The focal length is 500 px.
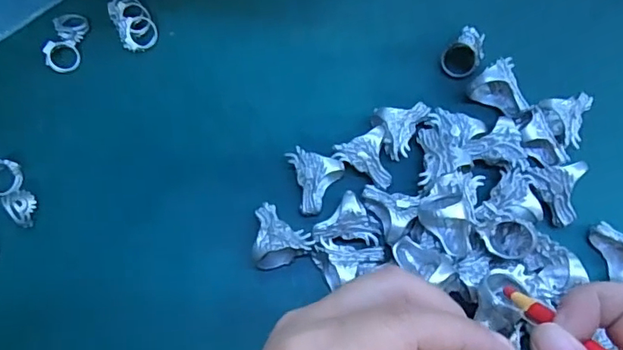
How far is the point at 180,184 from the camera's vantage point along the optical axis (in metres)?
0.311

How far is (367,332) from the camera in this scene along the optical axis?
0.171m

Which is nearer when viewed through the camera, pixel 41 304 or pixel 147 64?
pixel 41 304

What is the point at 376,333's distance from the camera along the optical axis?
17.1 cm

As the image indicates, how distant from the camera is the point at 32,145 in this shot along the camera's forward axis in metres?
0.320

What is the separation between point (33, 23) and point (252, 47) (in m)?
0.152

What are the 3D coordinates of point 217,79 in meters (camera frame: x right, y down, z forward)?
(-0.062, -0.063, 0.331)

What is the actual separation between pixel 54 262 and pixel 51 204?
0.036 meters

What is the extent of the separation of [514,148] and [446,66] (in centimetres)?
7.2

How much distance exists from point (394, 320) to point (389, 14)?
23.5 centimetres

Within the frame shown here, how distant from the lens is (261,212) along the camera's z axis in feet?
0.963

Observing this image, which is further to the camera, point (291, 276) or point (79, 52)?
point (79, 52)

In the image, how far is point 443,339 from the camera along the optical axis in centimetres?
17.6

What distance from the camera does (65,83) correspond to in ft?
1.083

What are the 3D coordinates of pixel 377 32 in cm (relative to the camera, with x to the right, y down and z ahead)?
(4.5, -9.7, 34.0)

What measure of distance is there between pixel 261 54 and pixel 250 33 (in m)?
0.019

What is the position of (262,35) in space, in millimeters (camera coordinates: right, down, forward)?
(-33, -94, 341)

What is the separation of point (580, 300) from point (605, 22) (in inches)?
8.93

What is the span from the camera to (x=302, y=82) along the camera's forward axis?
32.9 centimetres

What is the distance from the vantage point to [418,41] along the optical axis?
33.6 cm
